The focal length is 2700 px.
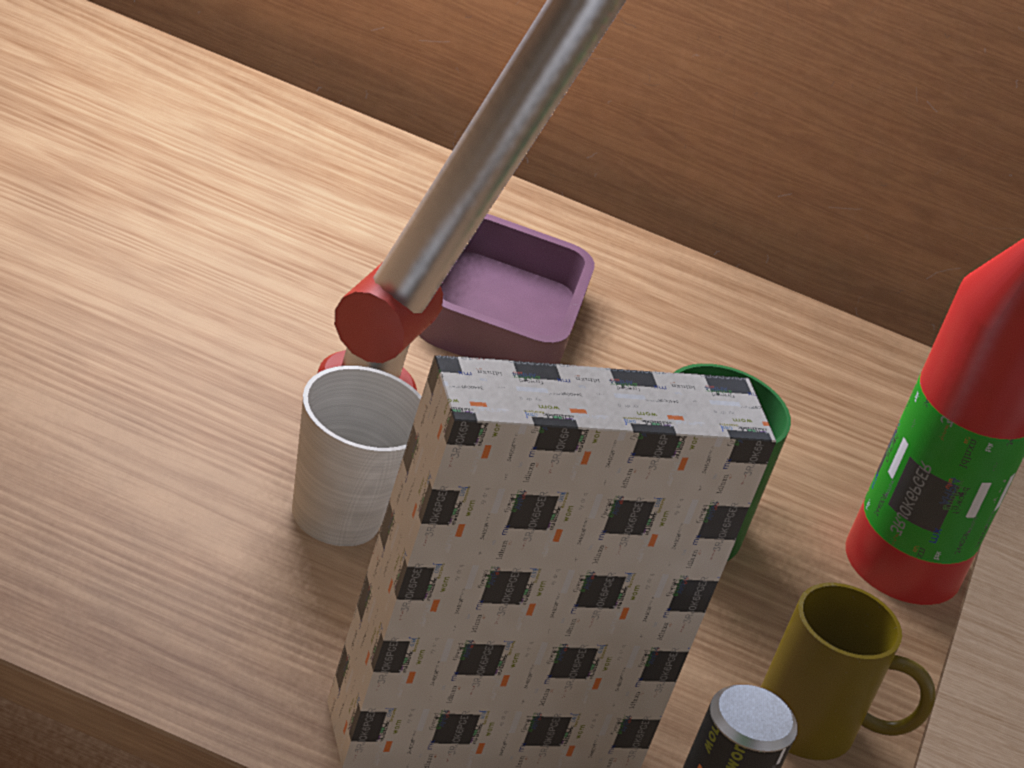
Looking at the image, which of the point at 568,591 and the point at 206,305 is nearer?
the point at 568,591

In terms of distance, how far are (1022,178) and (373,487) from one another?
66.4 centimetres

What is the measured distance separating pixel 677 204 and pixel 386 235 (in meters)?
0.280

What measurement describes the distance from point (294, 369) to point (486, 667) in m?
0.399

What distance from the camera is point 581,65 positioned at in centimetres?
169.4

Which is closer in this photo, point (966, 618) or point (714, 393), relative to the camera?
point (714, 393)

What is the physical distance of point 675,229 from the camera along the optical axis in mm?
2259

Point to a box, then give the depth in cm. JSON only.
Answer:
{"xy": [544, 564], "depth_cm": 156.1}

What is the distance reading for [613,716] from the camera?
5.444ft

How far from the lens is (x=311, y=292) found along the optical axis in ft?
6.605

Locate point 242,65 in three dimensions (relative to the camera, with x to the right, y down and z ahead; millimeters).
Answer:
(-223, -264, 2238)

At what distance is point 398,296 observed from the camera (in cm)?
182.1

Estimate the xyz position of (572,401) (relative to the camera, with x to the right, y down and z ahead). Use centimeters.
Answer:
(3.4, 1.0, 151.6)

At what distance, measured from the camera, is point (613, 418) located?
1513mm

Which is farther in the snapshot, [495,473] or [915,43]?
[915,43]

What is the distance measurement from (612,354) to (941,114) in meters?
0.333

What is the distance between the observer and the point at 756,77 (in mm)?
2163

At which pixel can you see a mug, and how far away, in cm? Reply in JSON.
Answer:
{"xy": [841, 669], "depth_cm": 170.6}

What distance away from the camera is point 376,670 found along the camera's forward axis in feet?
5.210
